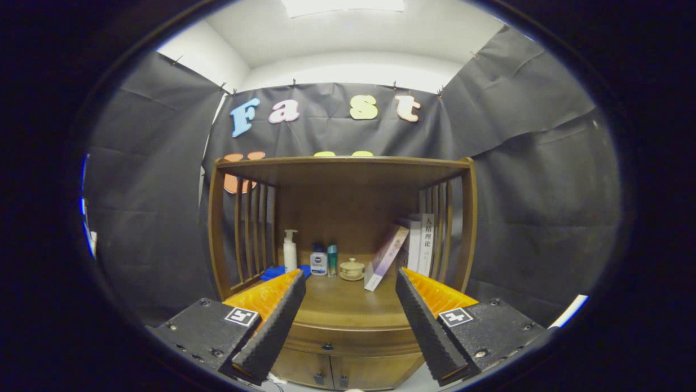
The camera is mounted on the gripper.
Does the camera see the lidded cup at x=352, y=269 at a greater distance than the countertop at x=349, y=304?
yep
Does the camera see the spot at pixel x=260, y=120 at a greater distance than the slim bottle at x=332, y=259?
yep
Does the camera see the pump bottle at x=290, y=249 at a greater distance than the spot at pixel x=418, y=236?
yep
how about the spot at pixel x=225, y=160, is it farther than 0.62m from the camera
nope
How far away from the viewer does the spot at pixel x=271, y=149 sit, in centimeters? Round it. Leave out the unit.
103
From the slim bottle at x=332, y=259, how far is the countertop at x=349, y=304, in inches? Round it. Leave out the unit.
9
